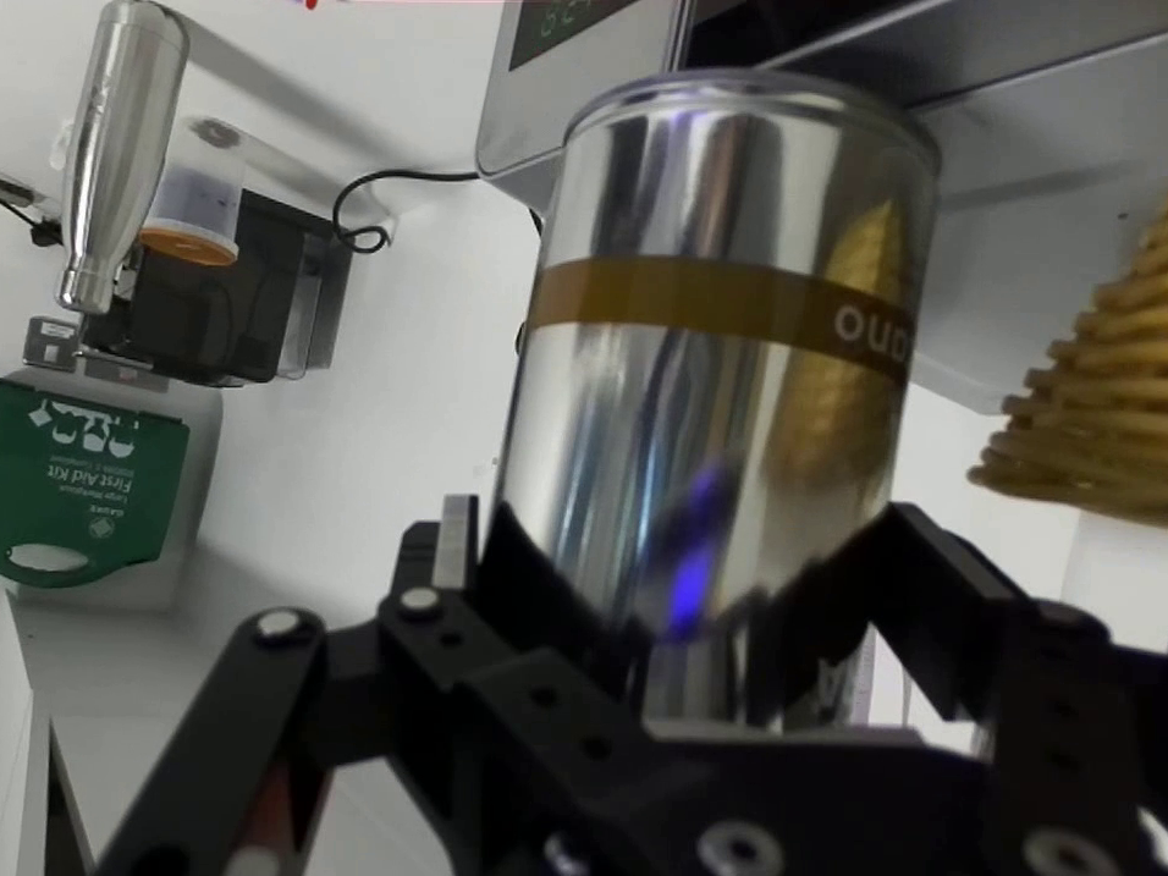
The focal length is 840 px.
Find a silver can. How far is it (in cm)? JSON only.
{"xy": [728, 295], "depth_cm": 13.0}
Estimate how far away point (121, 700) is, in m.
1.031
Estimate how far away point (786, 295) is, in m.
0.130
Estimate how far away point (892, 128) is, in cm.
13.4
